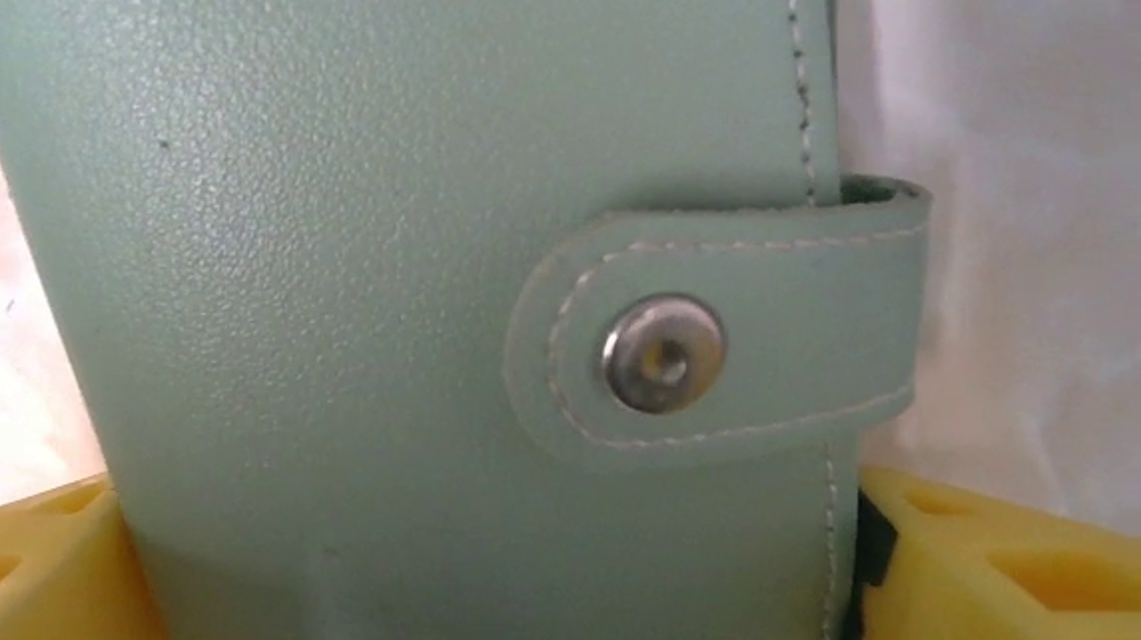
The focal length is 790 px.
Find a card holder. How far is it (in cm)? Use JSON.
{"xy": [423, 124], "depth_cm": 5.9}
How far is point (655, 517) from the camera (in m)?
0.071
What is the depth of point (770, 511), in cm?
7.3
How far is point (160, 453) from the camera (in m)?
0.067
